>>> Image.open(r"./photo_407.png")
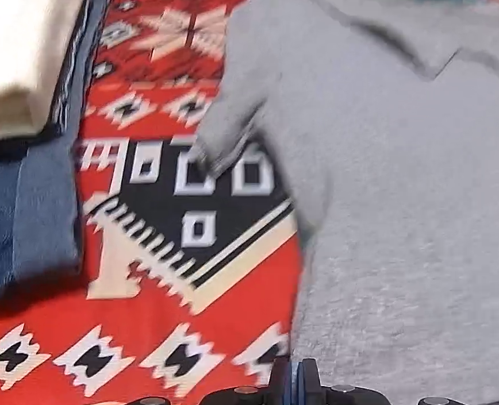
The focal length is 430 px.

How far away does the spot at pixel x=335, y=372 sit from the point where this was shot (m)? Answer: 0.181 m
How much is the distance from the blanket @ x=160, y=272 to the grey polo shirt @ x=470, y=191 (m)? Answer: 0.195 m
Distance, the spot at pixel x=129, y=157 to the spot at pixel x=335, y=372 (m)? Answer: 0.170 m
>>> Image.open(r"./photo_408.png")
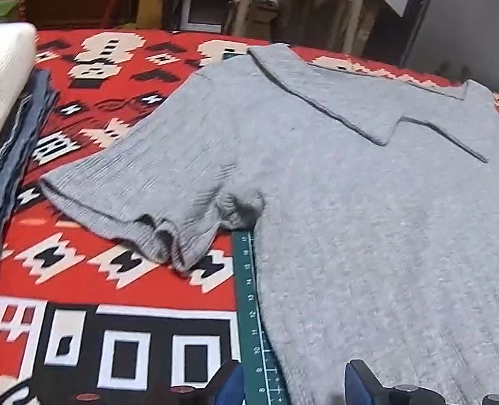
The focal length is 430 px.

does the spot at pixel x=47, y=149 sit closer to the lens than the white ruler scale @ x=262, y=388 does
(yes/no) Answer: no
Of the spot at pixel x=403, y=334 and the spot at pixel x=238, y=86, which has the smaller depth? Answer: the spot at pixel x=403, y=334
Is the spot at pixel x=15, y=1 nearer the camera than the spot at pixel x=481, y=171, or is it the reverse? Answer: the spot at pixel x=481, y=171
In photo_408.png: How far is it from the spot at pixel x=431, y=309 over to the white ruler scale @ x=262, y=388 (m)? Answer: 0.107 m
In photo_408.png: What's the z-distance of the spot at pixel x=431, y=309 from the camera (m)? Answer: 0.217 m
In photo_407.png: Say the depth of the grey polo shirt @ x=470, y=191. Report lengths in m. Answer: 0.250 m
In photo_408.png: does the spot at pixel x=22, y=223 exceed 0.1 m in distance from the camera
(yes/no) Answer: yes
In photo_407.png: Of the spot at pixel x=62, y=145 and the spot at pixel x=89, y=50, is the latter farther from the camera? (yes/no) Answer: yes
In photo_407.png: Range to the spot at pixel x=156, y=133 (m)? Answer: 0.265 m
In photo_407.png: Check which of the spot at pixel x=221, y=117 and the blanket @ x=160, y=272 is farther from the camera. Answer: the spot at pixel x=221, y=117
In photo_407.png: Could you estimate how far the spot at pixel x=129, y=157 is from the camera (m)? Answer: 0.254 m
